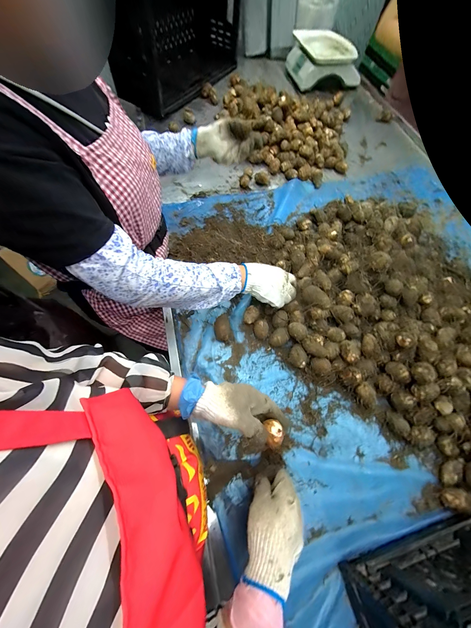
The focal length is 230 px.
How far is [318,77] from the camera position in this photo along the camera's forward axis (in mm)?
1028

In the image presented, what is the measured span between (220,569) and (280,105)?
1277 millimetres

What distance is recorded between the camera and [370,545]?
0.40 meters

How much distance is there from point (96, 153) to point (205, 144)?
0.33 metres

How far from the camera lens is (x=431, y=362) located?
47.4 cm

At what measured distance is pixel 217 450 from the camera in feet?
1.49

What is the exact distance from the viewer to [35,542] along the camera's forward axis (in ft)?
0.48

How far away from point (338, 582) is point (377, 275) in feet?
1.94

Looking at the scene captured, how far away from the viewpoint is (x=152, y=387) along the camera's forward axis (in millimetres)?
338

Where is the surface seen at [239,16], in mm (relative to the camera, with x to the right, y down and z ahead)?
(17, -1333, 1047)

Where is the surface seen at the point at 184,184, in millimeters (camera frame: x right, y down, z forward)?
(-171, -435, 785)

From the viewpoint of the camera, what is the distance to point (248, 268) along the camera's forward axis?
0.49 meters

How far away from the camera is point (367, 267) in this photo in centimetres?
56.0

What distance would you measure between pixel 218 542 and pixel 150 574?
0.31m

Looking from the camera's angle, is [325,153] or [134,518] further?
[325,153]

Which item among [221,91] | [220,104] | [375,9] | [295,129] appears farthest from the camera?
[375,9]

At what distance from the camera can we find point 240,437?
47.5cm

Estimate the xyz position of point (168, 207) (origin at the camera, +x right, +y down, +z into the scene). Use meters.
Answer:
(-0.212, -0.335, 0.735)

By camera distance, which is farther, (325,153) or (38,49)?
(325,153)

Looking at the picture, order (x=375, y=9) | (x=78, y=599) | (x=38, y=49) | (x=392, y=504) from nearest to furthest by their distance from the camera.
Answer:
1. (x=78, y=599)
2. (x=392, y=504)
3. (x=38, y=49)
4. (x=375, y=9)

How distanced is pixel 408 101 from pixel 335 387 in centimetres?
138.1

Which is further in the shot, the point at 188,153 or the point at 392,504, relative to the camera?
the point at 188,153

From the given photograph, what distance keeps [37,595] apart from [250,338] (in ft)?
1.51
